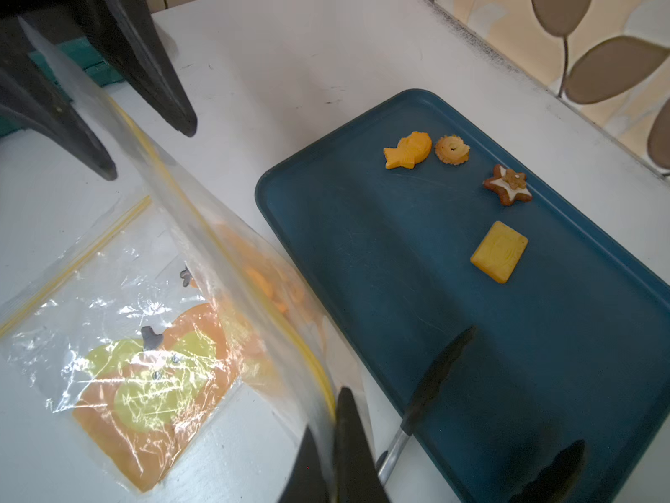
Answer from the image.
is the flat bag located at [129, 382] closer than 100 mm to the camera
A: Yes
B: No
B
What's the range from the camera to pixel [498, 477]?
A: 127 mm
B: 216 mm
B
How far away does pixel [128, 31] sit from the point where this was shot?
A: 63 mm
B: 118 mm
B
